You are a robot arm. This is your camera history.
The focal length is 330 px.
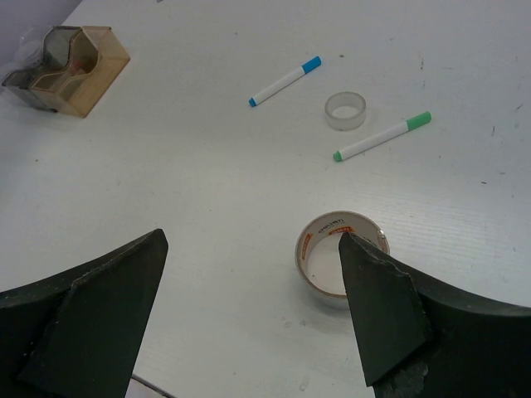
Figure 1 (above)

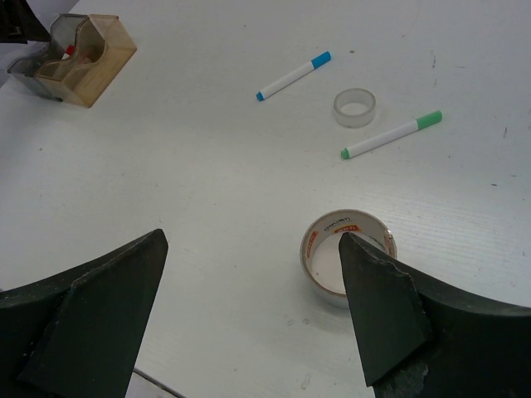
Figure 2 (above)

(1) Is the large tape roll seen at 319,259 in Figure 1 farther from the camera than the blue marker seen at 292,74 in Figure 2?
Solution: no
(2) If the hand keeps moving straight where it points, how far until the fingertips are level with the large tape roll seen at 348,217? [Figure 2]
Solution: ~10.8 centimeters
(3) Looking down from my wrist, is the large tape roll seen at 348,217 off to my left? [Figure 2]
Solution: no
